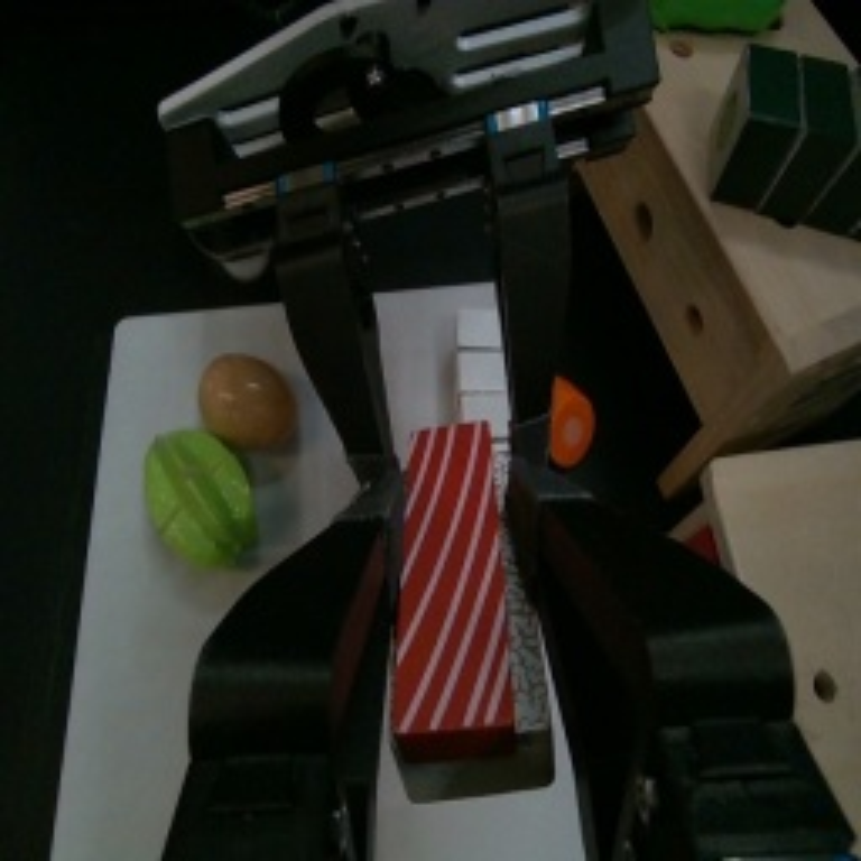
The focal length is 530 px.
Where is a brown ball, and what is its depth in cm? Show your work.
Pixel: (243, 401)
Endpoints: (200, 401), (294, 401)
Size in pixels = 294 − 200 = 94 px
Actual size ≈ 5.4 cm
Distance = focal length × actual size ÷ size in pixels = 530 × 5.4 ÷ 94 = 30.4 cm
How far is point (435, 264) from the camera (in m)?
0.393
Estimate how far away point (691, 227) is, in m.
0.245
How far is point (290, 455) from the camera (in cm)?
33.0
